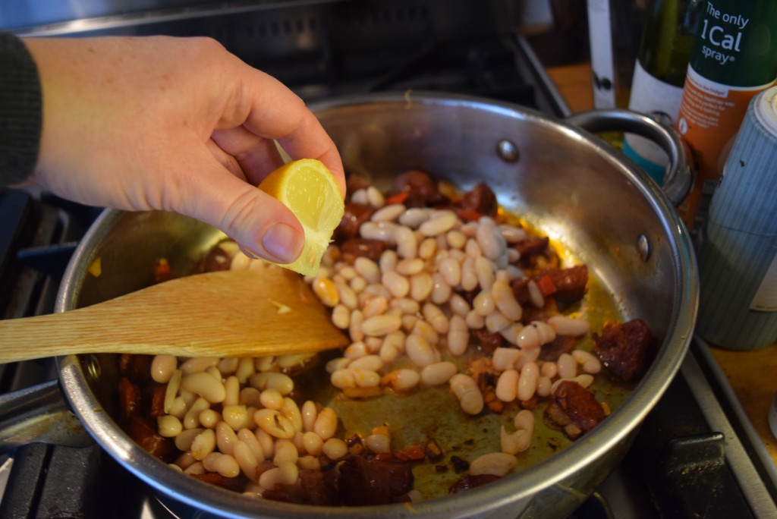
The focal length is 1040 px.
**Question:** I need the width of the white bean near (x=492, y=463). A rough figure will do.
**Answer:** Around 10 millimeters.

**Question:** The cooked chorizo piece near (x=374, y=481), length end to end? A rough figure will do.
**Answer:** Around 32 millimeters.

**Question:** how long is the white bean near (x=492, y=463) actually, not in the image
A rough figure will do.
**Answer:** Around 21 millimeters.

